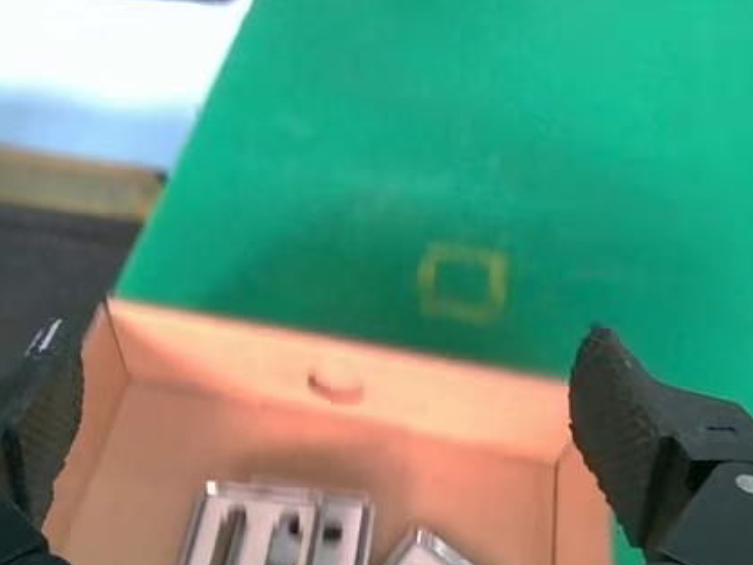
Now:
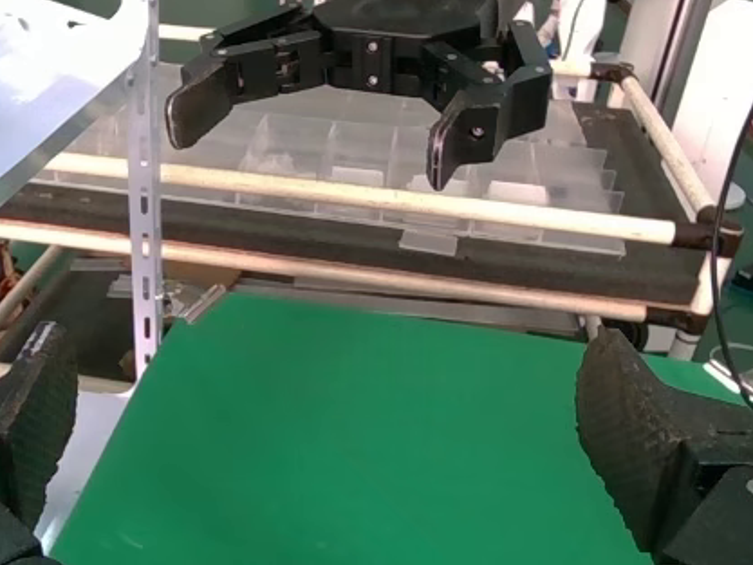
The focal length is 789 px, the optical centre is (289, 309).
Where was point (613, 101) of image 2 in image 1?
out of view
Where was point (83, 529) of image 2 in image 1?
[225, 112]
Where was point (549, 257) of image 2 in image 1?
out of view
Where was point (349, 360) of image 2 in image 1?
out of view
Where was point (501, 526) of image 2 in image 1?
out of view
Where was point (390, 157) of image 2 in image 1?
out of view
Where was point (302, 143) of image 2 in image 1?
out of view
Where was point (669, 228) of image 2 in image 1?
out of view
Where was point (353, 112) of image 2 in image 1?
out of view
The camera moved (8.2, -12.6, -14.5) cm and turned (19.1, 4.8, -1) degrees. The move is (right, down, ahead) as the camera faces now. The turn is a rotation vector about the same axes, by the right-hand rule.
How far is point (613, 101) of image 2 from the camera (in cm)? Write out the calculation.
Match in image 1: out of view, so can't triangulate
Depth ≈ 145.8 cm
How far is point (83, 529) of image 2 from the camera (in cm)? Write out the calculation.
Match in image 1: (225, 112)
Lens distortion: small
Without the rotation = (225, 112) rotated by (-19.1, -4.8, 1) degrees = (161, 377)
Parallax in y = 377 - 529 = -152 px
Pixels from centre = 377 - 309 = 68 px
Depth = (focal length × move down - pixels from centre × move ahead) / parallax = (789 × (-12.6) - 68 × (-14.5)) / (-152) = (-9941.4 - (-986)) / (-152) = -8955.4 / (-152) = 58.9 cm
